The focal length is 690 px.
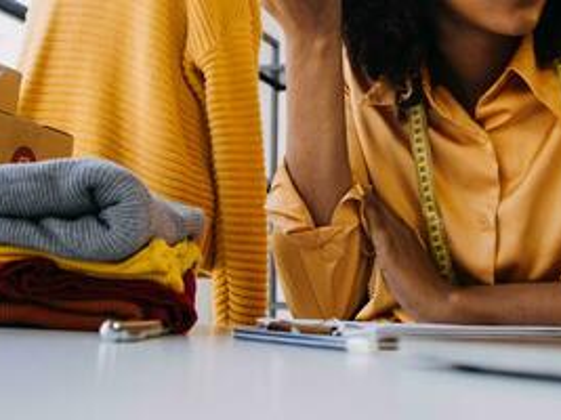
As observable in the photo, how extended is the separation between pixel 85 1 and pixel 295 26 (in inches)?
22.7

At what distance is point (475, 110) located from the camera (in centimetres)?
93

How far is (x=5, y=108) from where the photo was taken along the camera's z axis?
1181 millimetres

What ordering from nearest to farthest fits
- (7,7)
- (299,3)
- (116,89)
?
(299,3)
(116,89)
(7,7)

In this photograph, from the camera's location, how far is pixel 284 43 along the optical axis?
918 millimetres

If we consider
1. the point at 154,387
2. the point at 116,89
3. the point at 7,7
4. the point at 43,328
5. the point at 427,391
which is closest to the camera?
the point at 427,391

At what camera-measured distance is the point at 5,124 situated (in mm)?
1123

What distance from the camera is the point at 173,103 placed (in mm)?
1259

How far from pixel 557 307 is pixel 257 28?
0.84 meters

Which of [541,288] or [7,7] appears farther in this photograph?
[7,7]

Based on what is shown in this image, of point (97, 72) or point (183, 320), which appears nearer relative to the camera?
point (183, 320)

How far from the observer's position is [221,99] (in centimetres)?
123

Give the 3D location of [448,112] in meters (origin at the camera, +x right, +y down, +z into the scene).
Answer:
(0.23, -0.13, 0.93)

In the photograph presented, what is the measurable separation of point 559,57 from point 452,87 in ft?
0.55

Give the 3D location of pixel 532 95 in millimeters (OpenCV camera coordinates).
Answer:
(338, -155, 890)

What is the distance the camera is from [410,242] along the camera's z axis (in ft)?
2.86

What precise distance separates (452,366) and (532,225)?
0.64 metres

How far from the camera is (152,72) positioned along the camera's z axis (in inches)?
49.6

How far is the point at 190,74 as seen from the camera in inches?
50.7

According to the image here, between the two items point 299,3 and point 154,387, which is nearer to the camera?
point 154,387

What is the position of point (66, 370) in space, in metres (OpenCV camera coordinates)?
(-0.09, 0.07, 0.32)

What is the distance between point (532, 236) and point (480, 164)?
0.12m

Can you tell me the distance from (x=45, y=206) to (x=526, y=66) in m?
0.61
